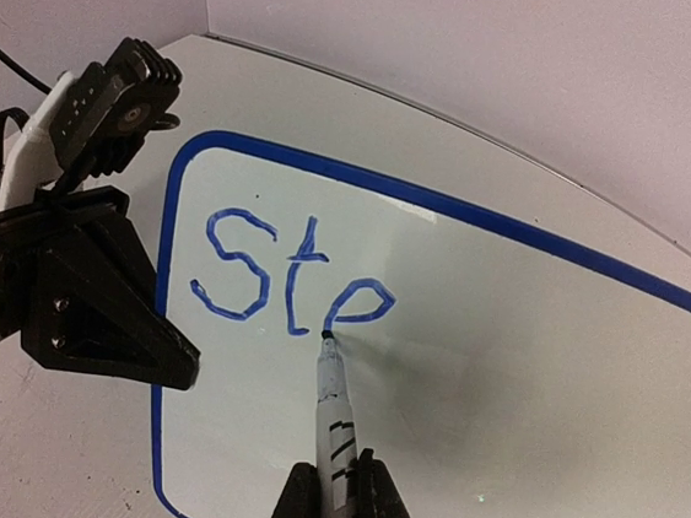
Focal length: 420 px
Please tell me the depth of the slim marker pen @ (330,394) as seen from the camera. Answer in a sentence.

From the viewpoint of this photo, the slim marker pen @ (330,394) is 11.1 centimetres away.

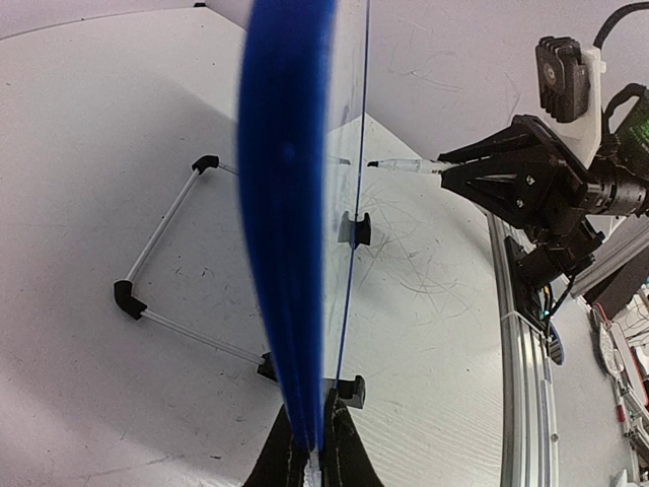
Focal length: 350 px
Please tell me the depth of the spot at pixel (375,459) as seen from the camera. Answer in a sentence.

From the viewpoint of this photo, the spot at pixel (375,459) is 20.3 centimetres away.

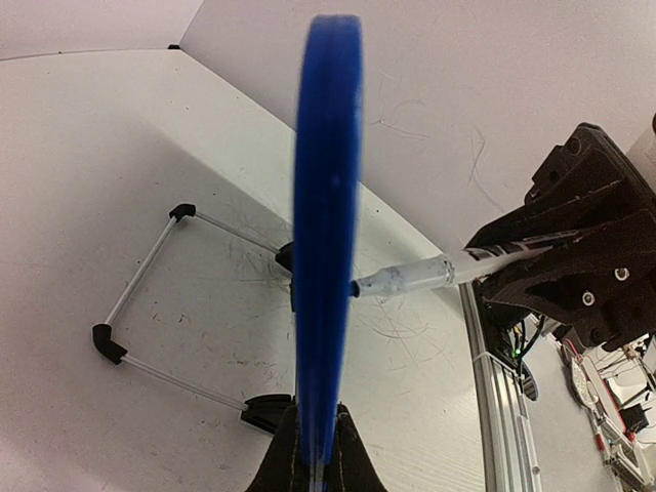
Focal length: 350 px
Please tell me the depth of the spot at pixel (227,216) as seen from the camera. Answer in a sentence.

From the viewpoint of this photo, the spot at pixel (227,216) is 32.9 centimetres away.

